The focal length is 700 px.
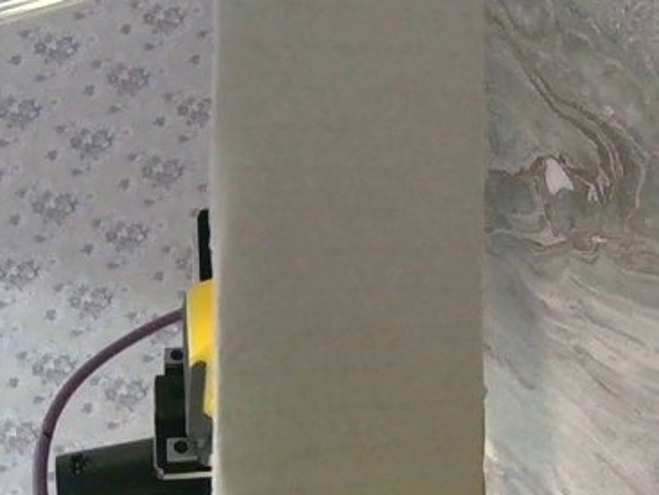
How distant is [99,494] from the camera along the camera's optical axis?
13.11 inches

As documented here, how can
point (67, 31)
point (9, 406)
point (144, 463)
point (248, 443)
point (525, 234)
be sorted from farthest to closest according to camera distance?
1. point (67, 31)
2. point (9, 406)
3. point (525, 234)
4. point (144, 463)
5. point (248, 443)

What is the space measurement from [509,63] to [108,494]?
28.6 cm

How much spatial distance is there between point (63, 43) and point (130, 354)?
0.371 metres

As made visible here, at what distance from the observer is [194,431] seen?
0.269 meters

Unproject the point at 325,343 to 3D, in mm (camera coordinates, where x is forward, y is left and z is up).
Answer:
(73, 0, -10)

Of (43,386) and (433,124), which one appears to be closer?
(433,124)

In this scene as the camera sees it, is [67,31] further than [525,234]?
Yes

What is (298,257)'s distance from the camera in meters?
0.073

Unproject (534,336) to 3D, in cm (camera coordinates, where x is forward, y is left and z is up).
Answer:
(41.9, -12.4, -5.4)

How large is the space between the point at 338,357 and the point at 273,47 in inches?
1.29

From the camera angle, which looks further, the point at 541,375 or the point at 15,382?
the point at 15,382

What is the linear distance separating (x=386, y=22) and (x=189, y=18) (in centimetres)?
85.3

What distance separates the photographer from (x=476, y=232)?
0.075 metres

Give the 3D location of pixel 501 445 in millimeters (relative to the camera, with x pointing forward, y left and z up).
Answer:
(535, -134, -155)

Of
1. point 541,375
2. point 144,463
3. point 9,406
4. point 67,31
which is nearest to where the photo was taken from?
point 144,463

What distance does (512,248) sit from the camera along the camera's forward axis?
40.7 cm

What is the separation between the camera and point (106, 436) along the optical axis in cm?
80.5

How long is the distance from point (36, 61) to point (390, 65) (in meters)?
0.853

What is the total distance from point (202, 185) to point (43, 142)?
0.606ft

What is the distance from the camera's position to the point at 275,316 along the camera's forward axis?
0.239ft

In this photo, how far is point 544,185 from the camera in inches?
13.87

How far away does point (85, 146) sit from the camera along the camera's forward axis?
0.831m
